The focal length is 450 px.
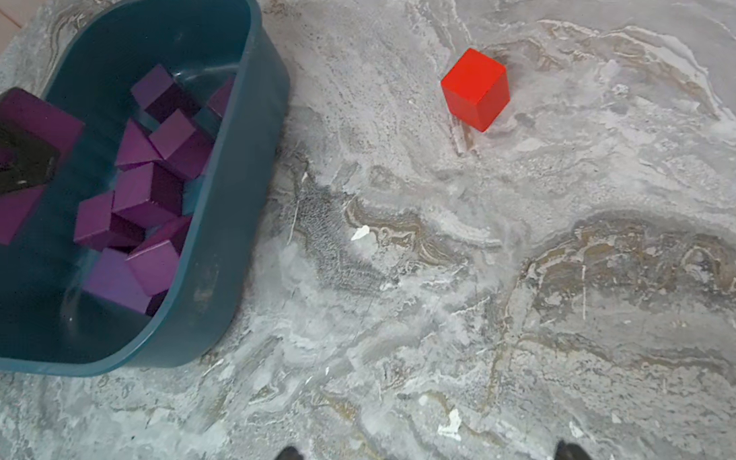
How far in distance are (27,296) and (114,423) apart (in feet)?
0.335

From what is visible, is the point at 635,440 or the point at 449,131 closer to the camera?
the point at 635,440

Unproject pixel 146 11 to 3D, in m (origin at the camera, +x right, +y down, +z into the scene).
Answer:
(-0.164, -0.156, 0.367)

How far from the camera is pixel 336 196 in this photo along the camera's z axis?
0.310 meters

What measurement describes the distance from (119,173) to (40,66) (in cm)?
21.9

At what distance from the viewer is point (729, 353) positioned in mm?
192

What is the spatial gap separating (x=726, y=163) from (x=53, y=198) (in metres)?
0.431

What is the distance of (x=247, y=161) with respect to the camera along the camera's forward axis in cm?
29.9

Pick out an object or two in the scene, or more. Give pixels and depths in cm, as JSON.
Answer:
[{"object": "red cube", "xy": [475, 89], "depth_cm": 26.2}]

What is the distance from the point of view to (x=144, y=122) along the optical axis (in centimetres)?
38.7

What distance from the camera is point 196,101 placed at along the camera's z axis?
15.35 inches

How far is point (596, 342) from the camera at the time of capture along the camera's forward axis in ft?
0.711

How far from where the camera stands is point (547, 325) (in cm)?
22.8

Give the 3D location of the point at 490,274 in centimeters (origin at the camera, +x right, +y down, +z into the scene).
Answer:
(7.0, 2.4, 25.0)

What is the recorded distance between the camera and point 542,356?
0.737ft

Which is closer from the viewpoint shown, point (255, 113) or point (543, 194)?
point (543, 194)

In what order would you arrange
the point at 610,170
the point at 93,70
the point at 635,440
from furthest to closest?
the point at 93,70
the point at 610,170
the point at 635,440

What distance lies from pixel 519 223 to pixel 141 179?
25.9 cm
